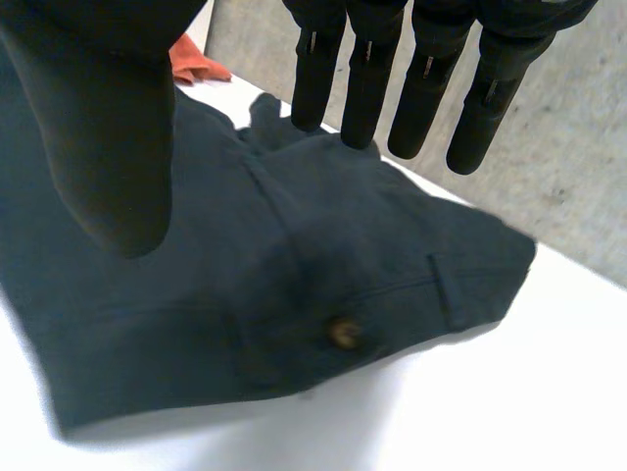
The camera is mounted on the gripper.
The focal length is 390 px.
Is it more than 100 centimeters from the camera to point (444, 183)? Reply YES or NO.
NO
is point (451, 336) more distant from the lens than point (590, 222)
Reply YES or NO.
NO
Please tell me the depth of point (552, 44) as seen from the camera. Roughly is fine. Answer in a sentence.
Seen from the camera, point (552, 44) lies at a depth of 49 centimeters.
Is point (532, 156) farther from the camera than point (472, 339)? Reply YES or NO.
YES
Compute the depth of point (565, 240) in camera coordinates. Roughly is fine. Answer in a sentence.
The camera's distance to point (565, 240) comes out to 54 centimeters.
What's the spatial distance between point (444, 183) and point (590, 222)? Roughly is fine. Answer in a sentence.
The actual distance between point (444, 183) and point (590, 222) is close to 20 centimeters.
